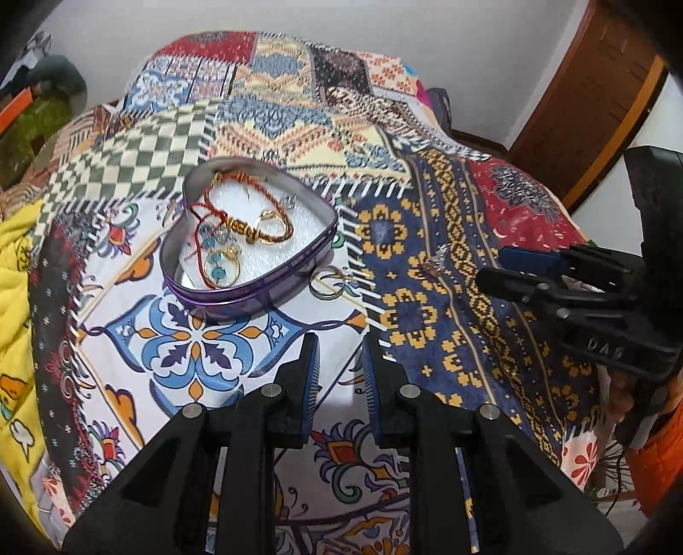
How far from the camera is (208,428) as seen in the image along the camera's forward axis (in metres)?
0.062

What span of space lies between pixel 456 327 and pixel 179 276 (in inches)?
6.81

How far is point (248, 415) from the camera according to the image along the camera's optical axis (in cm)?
6.6

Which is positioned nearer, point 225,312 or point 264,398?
point 264,398

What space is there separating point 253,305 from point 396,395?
90 mm

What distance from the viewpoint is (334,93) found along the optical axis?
1.495 ft

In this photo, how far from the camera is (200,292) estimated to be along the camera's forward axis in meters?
0.106

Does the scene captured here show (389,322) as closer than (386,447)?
No

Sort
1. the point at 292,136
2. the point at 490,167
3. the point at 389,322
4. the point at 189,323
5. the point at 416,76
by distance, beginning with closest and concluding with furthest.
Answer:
the point at 189,323
the point at 389,322
the point at 292,136
the point at 490,167
the point at 416,76

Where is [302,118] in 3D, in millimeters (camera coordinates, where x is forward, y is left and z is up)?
(211, 37, 145)

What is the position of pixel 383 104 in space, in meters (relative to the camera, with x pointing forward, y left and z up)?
(0.493, -0.091, 0.381)

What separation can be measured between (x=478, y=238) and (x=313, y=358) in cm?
19.9

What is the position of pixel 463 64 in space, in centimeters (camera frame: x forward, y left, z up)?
(109.4, -74.7, 130.3)

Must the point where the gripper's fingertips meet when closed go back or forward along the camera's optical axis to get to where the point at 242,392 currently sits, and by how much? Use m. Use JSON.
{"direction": "back", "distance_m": 0.018}

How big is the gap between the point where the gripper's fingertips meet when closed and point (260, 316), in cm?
4.7

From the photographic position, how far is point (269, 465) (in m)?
0.052

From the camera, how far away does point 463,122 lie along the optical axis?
1.537 meters

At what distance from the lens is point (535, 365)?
0.513ft

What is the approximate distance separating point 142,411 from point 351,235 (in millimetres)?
172

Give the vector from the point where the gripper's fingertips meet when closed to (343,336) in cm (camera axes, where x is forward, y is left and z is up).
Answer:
(1.2, -0.1, 0.1)

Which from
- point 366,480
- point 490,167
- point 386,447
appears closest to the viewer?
point 386,447

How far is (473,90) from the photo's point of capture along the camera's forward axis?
127.7 centimetres

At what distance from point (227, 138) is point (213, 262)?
0.128 m

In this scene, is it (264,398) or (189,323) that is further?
(189,323)

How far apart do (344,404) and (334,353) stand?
0.028m

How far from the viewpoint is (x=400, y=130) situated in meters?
0.432

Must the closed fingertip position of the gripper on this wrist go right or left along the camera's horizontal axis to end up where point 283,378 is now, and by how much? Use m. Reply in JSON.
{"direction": "left", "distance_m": 0.021}
